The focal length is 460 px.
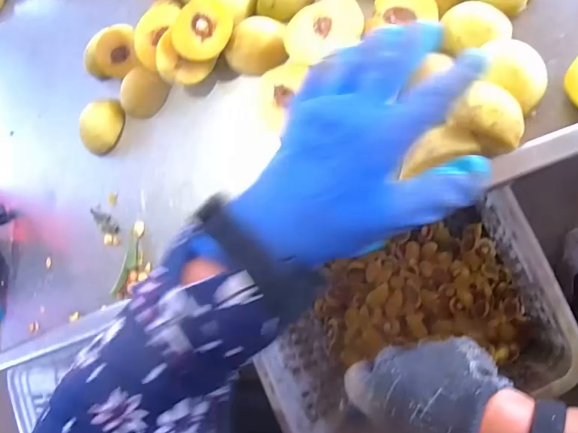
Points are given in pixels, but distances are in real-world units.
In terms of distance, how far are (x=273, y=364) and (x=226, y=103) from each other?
1.017 feet

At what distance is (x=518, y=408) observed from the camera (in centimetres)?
24.4

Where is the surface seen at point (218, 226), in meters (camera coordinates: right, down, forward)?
(-0.036, 0.005, 0.236)

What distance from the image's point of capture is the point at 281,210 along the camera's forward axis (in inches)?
9.22

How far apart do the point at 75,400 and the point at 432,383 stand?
0.728 feet

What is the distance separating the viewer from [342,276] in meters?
0.753

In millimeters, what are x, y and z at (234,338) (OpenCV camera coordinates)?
(-28, 61, 225)

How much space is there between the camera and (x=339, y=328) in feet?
2.392

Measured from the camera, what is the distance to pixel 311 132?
9.57 inches

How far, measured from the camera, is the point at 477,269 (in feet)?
2.191

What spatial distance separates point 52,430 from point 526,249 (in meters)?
0.465

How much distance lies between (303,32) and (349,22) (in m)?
0.043

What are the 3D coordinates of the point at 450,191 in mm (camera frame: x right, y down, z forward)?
(86, -13, 235)

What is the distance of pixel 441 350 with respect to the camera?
30.3cm

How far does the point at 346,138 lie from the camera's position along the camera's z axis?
0.234 m

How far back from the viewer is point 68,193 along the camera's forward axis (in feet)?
1.748
